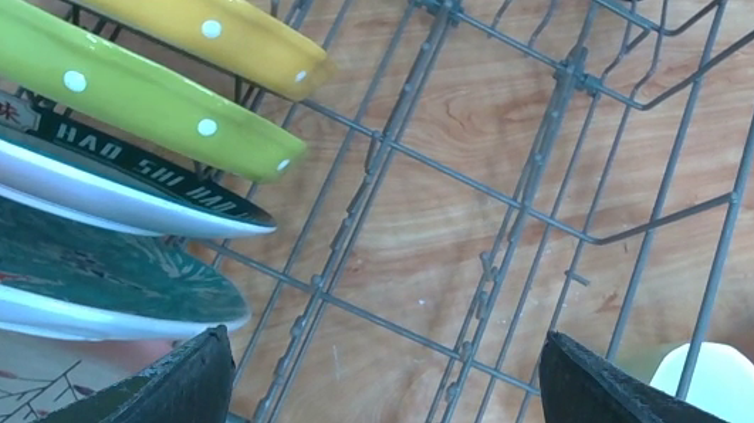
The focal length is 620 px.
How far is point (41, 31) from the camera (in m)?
0.196
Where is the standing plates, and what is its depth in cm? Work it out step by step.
Location: (63, 66)
Endpoints: (49, 99), (81, 29)
Apparent span = √((81 − 49)² + (99 − 29)²) = 77 px
Actual span ≈ 2.6 cm
Distance = focal length × actual span ÷ apparent span = 620 × 2.6 ÷ 77 = 20.9 cm
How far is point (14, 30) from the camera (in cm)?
19.7
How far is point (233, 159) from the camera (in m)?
0.245
